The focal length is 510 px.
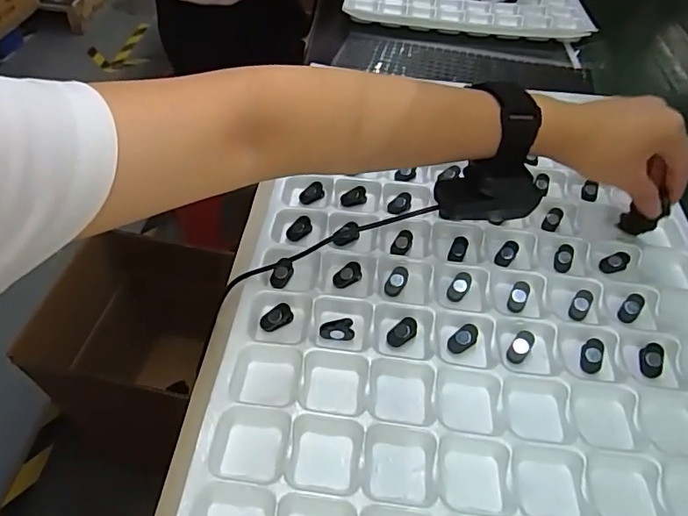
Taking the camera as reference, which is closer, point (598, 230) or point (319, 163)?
point (319, 163)

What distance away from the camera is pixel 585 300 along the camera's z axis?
1.200 ft

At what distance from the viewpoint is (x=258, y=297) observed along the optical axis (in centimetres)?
35.5

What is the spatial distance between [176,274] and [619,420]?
75.7cm

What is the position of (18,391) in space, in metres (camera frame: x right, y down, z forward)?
(-0.676, 0.278, 1.053)

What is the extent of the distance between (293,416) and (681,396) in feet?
0.803

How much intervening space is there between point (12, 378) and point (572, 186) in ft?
3.669

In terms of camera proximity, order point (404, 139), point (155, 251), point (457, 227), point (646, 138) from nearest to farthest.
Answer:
point (404, 139) → point (646, 138) → point (457, 227) → point (155, 251)

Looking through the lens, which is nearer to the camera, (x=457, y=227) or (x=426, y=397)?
(x=426, y=397)

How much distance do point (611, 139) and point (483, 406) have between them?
19.0cm

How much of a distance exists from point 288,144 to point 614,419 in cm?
26.1

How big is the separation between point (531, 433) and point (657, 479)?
0.230ft

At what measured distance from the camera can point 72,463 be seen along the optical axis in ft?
3.302

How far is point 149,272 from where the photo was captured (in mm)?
901

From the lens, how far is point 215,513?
0.264 meters

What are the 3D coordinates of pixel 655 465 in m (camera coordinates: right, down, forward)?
(0.177, 0.118, 0.288)

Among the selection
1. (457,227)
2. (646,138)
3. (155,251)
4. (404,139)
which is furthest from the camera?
(155,251)

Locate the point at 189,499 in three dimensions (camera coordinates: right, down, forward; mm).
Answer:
(-79, 123, 257)

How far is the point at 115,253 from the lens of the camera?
0.881 meters

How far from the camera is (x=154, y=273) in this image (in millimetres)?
901

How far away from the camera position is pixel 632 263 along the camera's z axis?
0.405 meters

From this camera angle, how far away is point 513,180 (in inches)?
12.79

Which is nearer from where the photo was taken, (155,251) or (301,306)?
(301,306)
